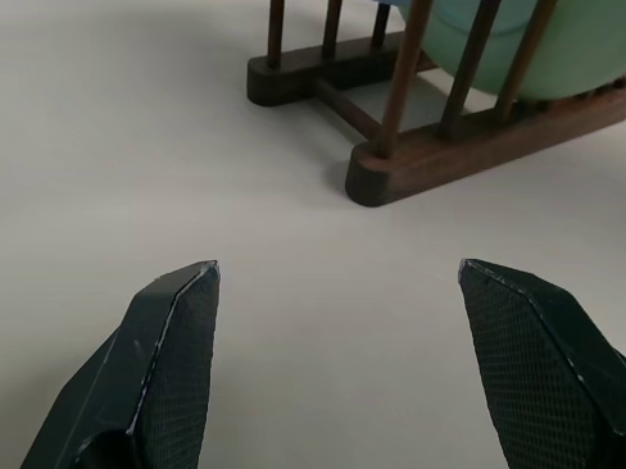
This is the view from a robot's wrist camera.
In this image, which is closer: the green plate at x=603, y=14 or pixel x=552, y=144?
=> the green plate at x=603, y=14
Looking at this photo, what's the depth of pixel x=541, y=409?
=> 2.8 inches
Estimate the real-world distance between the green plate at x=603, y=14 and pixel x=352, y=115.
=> 4.6 inches
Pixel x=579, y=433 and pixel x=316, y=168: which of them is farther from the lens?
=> pixel x=316, y=168
